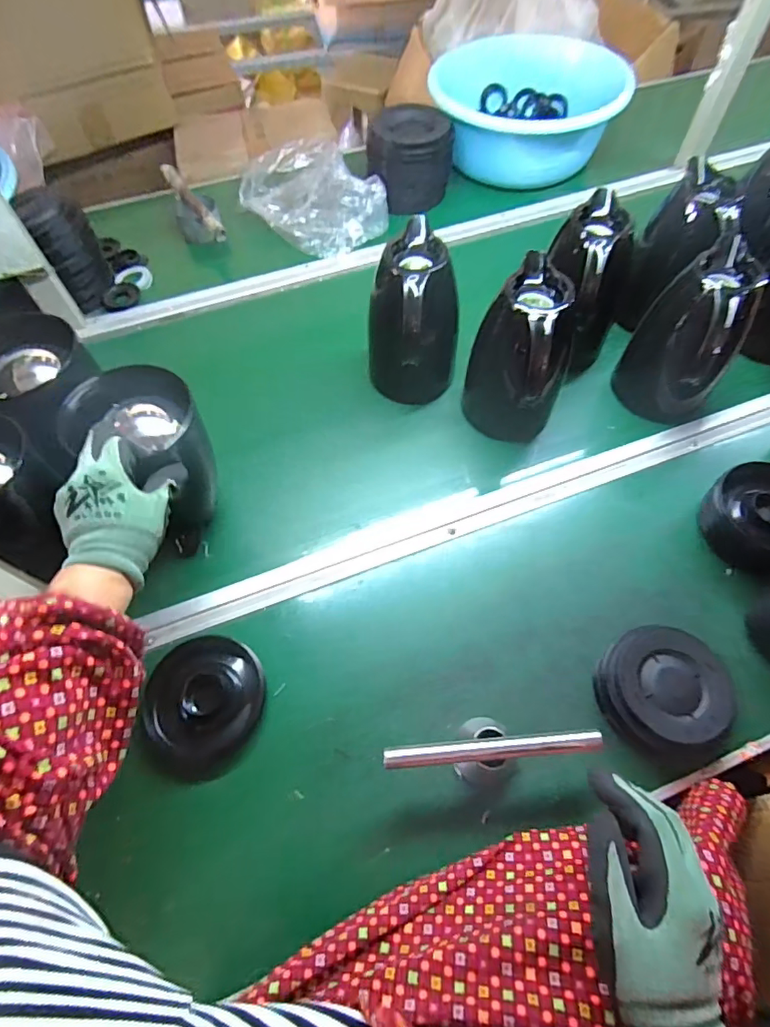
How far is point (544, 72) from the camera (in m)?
0.955
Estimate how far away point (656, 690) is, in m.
0.498
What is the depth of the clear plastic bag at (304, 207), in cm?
94.1
